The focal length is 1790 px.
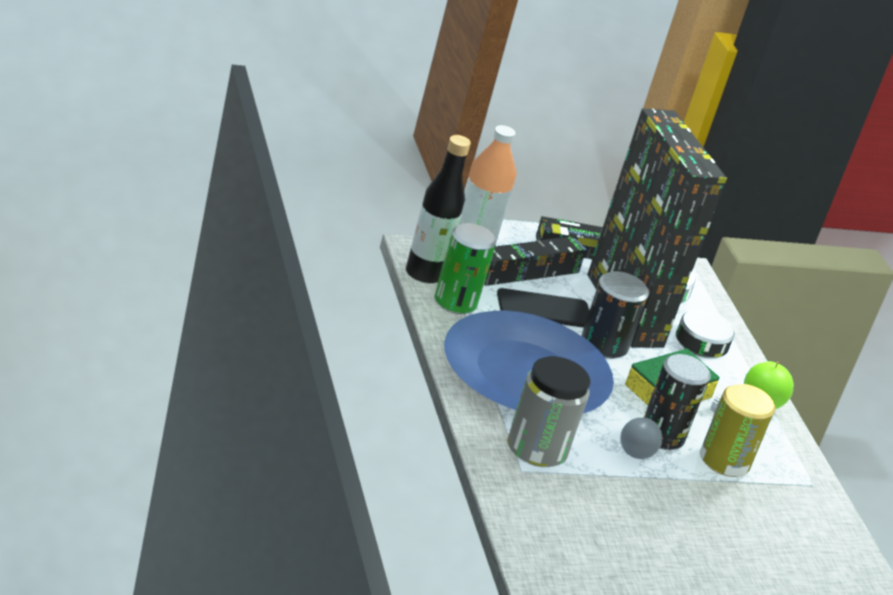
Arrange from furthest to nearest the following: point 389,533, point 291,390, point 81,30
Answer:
point 81,30, point 389,533, point 291,390

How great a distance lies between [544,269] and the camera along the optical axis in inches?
108.36

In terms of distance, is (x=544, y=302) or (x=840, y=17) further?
(x=840, y=17)

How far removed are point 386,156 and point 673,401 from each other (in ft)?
8.54

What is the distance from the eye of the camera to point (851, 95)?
14.211 ft

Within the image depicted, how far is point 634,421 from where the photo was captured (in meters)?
2.41

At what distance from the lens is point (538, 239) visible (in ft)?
9.32

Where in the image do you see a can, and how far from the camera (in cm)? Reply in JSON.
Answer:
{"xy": [737, 429], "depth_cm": 240.1}

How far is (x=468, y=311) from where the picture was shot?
262.4cm

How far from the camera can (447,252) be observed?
2.59 meters

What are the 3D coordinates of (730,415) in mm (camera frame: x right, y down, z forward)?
(381, 158, 2397)

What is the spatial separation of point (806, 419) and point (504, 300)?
165.9cm

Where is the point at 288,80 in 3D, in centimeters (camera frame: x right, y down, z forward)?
(-45.5, -62.7, 516.0)

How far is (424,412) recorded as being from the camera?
398.7 centimetres

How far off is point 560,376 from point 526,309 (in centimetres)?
35.7

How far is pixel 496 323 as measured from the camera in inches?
102.49

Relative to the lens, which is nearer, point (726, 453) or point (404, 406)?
point (726, 453)

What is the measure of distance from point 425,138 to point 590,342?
7.850 feet
